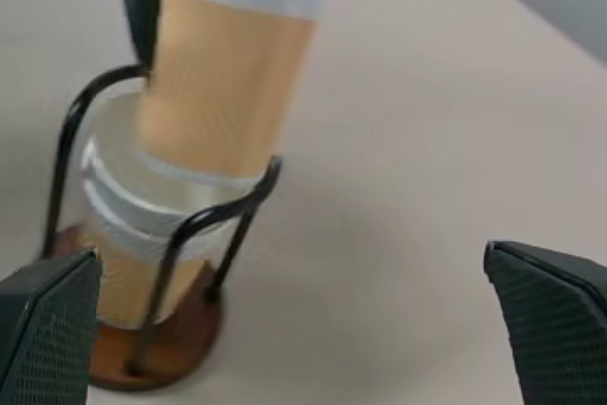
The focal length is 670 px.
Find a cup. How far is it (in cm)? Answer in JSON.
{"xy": [240, 5], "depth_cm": 21.7}
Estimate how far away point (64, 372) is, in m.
0.086
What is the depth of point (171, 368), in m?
0.332
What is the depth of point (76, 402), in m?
0.091
